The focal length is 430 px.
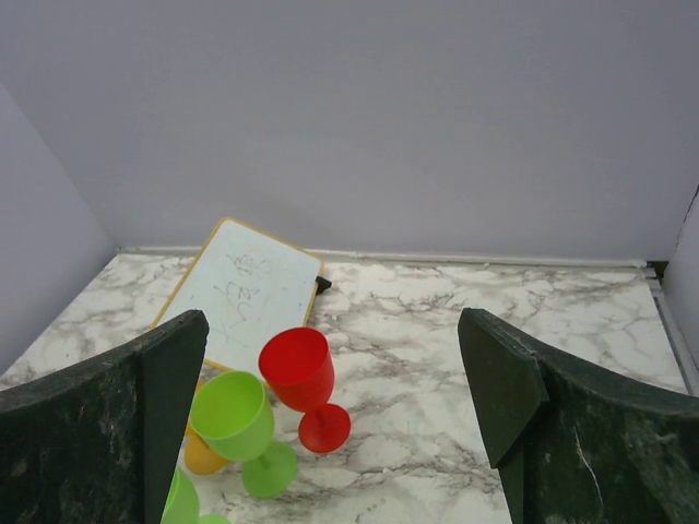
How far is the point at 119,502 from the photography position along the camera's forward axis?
9.1 cm

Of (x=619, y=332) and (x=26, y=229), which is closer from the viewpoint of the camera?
(x=619, y=332)

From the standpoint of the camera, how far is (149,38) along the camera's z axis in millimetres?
689

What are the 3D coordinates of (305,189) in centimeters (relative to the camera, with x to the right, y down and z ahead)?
(-8.8, -14.2, 81.9)

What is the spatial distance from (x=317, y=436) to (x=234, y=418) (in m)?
0.136

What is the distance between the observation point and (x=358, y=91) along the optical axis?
66.8 cm

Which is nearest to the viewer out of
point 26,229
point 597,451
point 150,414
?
point 597,451

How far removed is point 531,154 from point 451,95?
15.8cm

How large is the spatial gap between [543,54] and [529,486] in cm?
62.4

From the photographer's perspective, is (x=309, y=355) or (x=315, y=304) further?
(x=315, y=304)

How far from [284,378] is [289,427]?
0.139m

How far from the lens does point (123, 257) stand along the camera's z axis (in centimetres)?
101.0

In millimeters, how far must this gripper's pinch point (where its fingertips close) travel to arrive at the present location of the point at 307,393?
363

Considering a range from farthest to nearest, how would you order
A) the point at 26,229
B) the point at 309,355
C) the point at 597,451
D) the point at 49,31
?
the point at 26,229
the point at 49,31
the point at 309,355
the point at 597,451

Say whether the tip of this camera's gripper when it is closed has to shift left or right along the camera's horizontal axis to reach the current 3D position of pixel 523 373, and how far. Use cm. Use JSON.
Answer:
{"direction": "right", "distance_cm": 4.6}

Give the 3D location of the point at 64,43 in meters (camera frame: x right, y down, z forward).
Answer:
(-0.491, -0.379, 0.728)

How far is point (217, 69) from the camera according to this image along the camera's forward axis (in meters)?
0.697

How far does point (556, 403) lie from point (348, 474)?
52.7cm

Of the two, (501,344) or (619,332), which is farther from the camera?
(619,332)

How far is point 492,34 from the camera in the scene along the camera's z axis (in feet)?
1.882

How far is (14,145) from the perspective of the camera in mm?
834

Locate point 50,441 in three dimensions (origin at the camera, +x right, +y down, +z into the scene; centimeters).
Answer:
(-5.0, 2.9, 7.0)

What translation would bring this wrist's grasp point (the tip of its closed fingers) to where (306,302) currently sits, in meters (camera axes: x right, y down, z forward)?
(-0.072, 0.050, 0.605)

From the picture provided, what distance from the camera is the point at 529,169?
2.259 ft

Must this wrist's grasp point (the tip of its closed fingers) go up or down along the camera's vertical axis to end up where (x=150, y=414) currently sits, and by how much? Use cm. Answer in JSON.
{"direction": "down", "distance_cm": 1.9}

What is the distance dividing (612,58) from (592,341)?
0.395m

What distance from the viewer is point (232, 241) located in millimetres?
772
